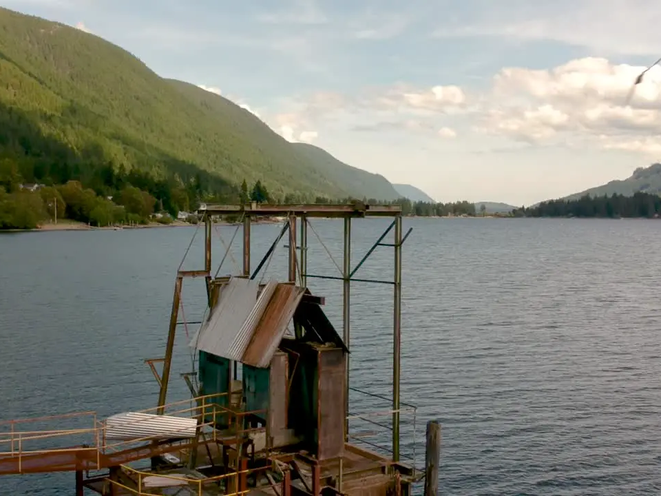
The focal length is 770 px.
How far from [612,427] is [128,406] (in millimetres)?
28387

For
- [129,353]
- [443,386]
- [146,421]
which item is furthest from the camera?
[129,353]

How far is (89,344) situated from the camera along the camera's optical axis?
215 feet

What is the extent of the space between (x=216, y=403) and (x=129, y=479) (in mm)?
4578

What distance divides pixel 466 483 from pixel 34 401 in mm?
27468

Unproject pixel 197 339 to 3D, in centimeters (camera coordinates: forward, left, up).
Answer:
(2805, 487, -338)

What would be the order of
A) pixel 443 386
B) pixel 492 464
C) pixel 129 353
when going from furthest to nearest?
pixel 129 353, pixel 443 386, pixel 492 464

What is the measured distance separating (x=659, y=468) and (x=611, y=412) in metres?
8.97

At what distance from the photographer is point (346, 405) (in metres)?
28.2

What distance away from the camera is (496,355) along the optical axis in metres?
62.3

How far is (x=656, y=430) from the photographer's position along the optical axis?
44569 millimetres

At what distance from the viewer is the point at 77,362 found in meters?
58.5

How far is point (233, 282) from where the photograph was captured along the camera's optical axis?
28145mm

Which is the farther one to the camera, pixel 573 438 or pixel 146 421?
pixel 573 438

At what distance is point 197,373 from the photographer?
31868mm

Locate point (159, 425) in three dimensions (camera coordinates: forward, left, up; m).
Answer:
(24.67, 5.54, -5.74)

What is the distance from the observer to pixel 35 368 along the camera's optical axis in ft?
186

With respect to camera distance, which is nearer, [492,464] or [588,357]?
[492,464]

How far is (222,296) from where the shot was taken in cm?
2850

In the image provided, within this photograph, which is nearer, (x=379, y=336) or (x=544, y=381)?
(x=544, y=381)

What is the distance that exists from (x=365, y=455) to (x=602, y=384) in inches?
1284

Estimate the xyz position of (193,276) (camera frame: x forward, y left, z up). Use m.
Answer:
(30.08, 5.41, -1.13)

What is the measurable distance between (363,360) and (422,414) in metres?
13.0
